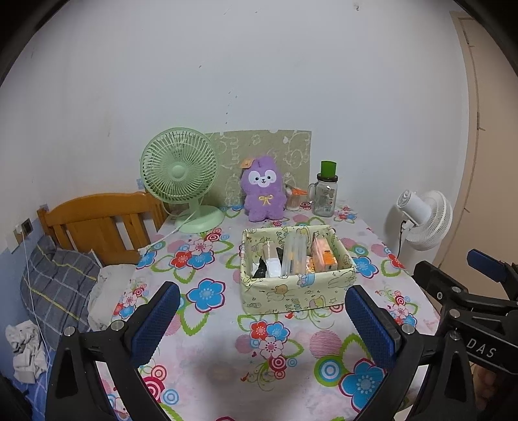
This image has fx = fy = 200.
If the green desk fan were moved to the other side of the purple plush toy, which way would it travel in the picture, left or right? Right.
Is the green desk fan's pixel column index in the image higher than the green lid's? No.
